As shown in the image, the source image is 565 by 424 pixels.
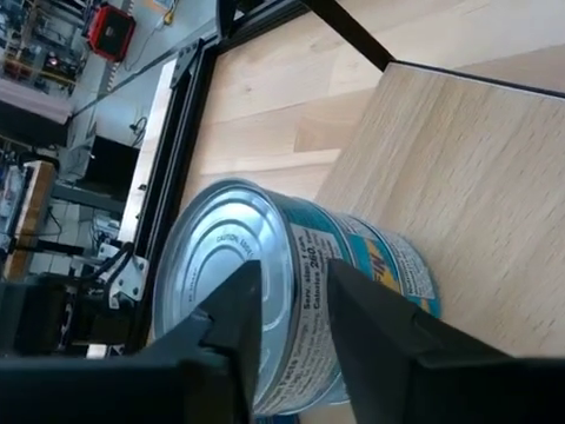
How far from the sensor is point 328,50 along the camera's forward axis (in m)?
0.343

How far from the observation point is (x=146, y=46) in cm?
301.3

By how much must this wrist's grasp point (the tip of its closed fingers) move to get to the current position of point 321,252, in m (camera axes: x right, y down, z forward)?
(0.007, -0.005, 0.016)

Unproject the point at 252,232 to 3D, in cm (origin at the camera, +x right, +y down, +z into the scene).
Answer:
(-1.0, 0.7, 13.0)

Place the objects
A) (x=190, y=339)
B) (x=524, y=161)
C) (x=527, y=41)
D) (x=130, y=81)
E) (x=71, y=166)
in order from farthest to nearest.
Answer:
1. (x=130, y=81)
2. (x=71, y=166)
3. (x=527, y=41)
4. (x=524, y=161)
5. (x=190, y=339)

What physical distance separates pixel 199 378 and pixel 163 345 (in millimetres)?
23

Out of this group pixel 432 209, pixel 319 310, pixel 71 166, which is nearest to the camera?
pixel 319 310

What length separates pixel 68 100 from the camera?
11.633ft

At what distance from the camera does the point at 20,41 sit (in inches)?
135.87

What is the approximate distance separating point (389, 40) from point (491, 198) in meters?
0.176

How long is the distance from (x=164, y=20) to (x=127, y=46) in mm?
513

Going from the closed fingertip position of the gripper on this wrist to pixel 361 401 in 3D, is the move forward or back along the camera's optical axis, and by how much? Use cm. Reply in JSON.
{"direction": "back", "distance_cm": 2.2}

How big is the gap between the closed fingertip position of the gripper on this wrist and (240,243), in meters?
0.032

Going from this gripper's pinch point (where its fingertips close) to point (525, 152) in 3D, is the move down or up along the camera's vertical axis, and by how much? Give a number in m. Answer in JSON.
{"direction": "up", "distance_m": 0.043}

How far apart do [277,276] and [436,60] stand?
8.33 inches

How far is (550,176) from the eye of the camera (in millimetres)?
153

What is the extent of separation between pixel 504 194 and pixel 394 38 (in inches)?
6.91

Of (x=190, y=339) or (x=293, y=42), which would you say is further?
(x=293, y=42)

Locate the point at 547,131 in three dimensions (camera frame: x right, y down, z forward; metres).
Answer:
(0.106, -0.032, 0.158)

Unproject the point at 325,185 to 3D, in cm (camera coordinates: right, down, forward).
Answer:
(2.7, -1.7, 24.4)

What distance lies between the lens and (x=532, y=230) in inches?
6.05

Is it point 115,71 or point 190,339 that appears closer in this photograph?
point 190,339

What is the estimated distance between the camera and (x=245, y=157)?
40.1 cm

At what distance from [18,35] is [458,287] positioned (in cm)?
449.1

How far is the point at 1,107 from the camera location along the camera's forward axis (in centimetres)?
316.2

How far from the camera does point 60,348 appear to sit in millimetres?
392

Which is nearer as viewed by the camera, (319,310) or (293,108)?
(319,310)
